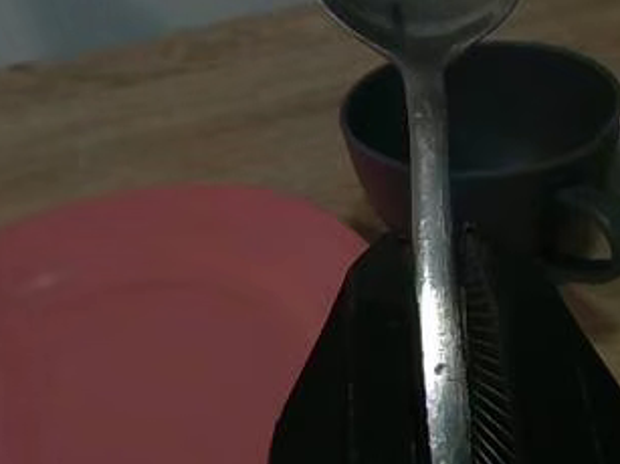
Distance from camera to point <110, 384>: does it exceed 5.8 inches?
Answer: Yep
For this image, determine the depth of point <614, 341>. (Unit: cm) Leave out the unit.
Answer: 25.4
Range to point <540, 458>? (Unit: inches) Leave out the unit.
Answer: 2.7
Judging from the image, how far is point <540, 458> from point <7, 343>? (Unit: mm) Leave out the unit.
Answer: 247
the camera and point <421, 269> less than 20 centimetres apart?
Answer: Yep
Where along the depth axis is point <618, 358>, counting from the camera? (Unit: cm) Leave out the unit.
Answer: 24.9
